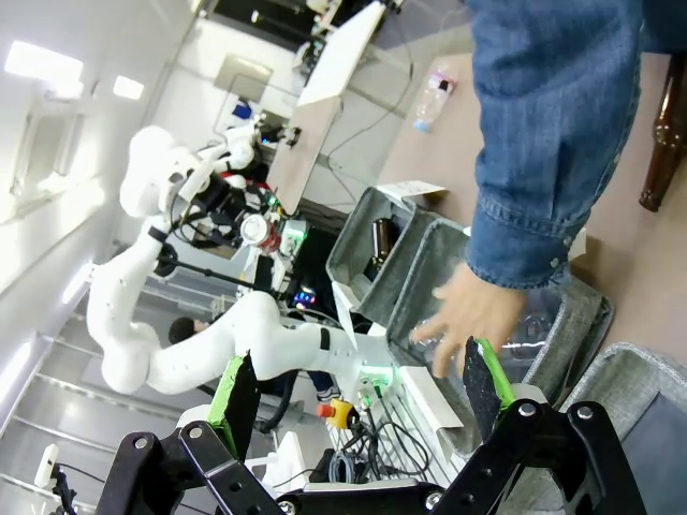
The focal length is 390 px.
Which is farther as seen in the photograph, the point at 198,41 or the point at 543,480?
the point at 198,41

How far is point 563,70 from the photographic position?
0.200m

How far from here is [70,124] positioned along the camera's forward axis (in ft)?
8.723

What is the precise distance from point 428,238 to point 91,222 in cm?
455.4

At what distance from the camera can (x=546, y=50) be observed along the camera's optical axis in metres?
0.195

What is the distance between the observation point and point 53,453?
0.426 meters

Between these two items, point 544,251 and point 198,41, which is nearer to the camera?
point 544,251

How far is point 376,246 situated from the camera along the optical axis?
81.9 cm

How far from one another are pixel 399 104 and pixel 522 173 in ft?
9.342

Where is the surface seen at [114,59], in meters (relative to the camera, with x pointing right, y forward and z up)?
(-2.222, 2.971, 1.993)

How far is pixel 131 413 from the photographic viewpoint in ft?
11.487

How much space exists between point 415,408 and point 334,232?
4.466ft

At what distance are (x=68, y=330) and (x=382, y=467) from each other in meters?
4.466

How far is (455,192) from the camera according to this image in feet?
2.317

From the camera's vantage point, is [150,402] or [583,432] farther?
[150,402]

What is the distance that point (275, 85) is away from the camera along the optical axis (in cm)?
542.2

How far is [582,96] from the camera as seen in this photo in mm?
196

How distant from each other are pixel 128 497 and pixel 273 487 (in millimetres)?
1232

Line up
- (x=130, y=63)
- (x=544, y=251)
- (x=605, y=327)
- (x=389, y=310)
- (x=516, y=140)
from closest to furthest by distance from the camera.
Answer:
(x=516, y=140), (x=544, y=251), (x=605, y=327), (x=389, y=310), (x=130, y=63)

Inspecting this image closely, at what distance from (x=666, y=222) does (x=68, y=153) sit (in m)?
3.899

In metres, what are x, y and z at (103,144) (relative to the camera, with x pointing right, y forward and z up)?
(-2.555, 3.499, 1.285)

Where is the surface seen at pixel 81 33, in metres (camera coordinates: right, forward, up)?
(-2.111, 2.236, 1.861)

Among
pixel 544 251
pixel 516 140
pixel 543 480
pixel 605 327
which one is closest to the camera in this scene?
pixel 516 140
